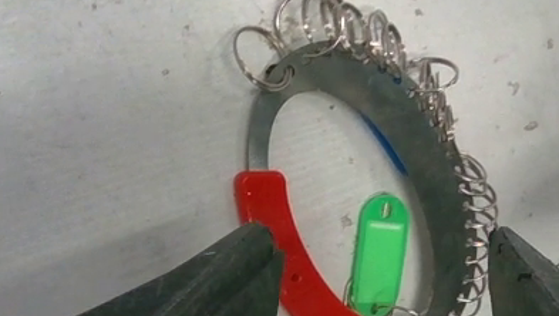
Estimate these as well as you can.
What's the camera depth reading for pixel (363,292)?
Approximately 23.7 centimeters.

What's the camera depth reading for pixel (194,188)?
Approximately 20.4 centimeters.

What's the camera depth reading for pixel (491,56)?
Approximately 27.5 centimeters.

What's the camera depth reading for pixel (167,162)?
Approximately 19.9 centimeters.

